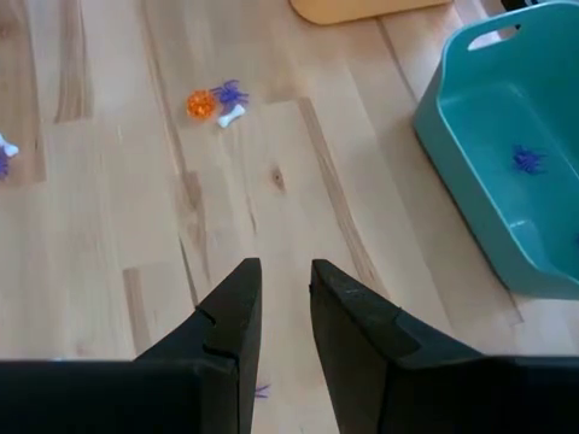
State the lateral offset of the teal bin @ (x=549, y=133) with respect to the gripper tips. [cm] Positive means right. 24.3
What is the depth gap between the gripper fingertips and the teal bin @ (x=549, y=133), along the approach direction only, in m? 0.243
